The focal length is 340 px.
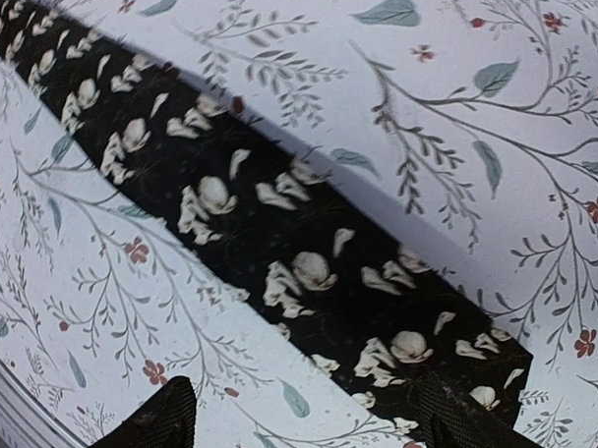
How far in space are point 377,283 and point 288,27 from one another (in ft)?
0.421

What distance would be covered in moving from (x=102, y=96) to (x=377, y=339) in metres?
0.190

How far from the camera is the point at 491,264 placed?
0.141 meters

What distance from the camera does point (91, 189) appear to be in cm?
17.1

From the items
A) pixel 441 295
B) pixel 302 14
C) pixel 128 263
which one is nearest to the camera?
pixel 441 295

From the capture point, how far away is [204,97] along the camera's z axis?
0.143 metres

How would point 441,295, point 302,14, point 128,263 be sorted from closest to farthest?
point 441,295, point 302,14, point 128,263

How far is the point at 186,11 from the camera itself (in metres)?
0.155

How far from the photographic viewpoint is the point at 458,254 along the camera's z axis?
5.63 inches

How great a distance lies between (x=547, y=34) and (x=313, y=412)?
0.240 metres

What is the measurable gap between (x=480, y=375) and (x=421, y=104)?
13.1 centimetres

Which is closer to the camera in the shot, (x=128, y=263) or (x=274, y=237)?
(x=274, y=237)

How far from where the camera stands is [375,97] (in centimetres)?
14.4

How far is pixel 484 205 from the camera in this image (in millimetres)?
139

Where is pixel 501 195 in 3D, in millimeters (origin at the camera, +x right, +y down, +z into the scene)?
(95, -13, 138)

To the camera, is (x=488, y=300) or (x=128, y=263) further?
(x=128, y=263)

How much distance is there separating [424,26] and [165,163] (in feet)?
0.467

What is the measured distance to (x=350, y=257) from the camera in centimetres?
13.3

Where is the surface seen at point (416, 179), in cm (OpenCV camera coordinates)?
(5.3, -2.0, 14.4)

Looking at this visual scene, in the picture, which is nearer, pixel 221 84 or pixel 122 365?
pixel 221 84

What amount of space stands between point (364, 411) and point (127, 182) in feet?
0.552

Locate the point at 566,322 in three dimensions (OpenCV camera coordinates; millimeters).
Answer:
(143, 54, 135)

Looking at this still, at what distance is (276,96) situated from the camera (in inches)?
5.94
